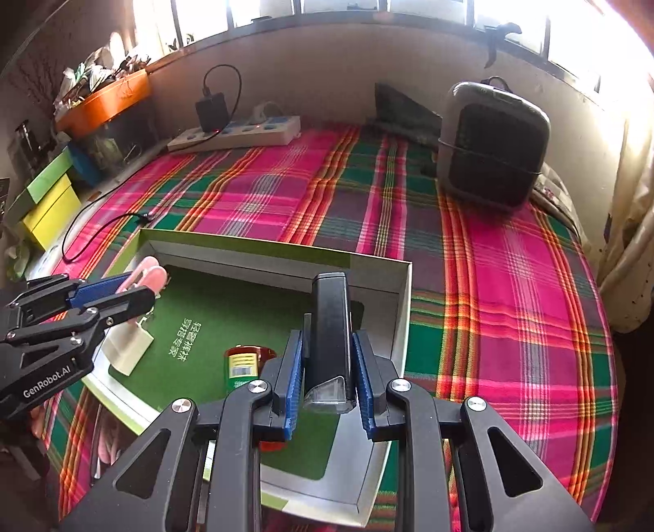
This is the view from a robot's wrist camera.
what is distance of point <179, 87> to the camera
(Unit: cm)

36.8 cm

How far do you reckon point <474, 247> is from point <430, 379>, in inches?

5.2 in

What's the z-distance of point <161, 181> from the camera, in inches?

12.6 in

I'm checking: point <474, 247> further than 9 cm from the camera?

yes

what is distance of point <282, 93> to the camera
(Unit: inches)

14.3 in

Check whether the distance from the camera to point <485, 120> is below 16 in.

yes

